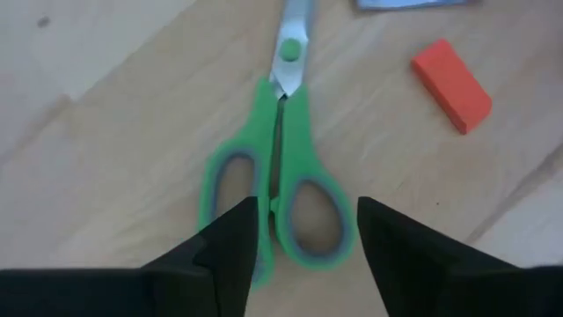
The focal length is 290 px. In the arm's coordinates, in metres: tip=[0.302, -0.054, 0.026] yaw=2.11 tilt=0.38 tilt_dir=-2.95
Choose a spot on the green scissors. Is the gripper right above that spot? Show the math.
Green scissors: at (296, 151)
Going straight down, the gripper lands at: (298, 202)
Offset right in the image ≈ 0.000 m
Offset up in the image ≈ 0.023 m
Image right, in the arm's axes = (cos(yaw), sin(yaw)) = (cos(2.11), sin(2.11)) = (-0.513, 0.858)
Image up, in the arm's axes = (-sin(yaw), cos(yaw)) = (-0.858, -0.513)
Move = offset right × image right + offset up × image up = 0.000 × (-0.513, 0.858) + 0.023 × (-0.858, -0.513) = (-0.020, -0.012) m
Goal = tip + move = (0.302, -0.054) + (-0.020, -0.012) = (0.282, -0.066) m
Length of the move = √((-0.020)² + (-0.012)²) = 0.023 m
Lined up (within 0.02 m)? 0.023 ≥ 0.02, so no
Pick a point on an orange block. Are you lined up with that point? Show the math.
Orange block: at (450, 85)
Going straight down, the gripper lands at: (298, 202)
Offset right in the image ≈ 0.081 m
Offset up in the image ≈ 0.058 m
Image right, in the arm's axes = (cos(yaw), sin(yaw)) = (cos(2.11), sin(2.11)) = (-0.513, 0.858)
Image up, in the arm's axes = (-sin(yaw), cos(yaw)) = (-0.858, -0.513)
Move = offset right × image right + offset up × image up = 0.081 × (-0.513, 0.858) + 0.058 × (-0.858, -0.513) = (-0.091, 0.040) m
Goal = tip + move = (0.302, -0.054) + (-0.091, 0.040) = (0.211, -0.014) m
Length of the move = √((-0.091)² + 0.040²) = 0.099 m
Lined up (within 0.02 m)? 0.099 ≥ 0.02, so no
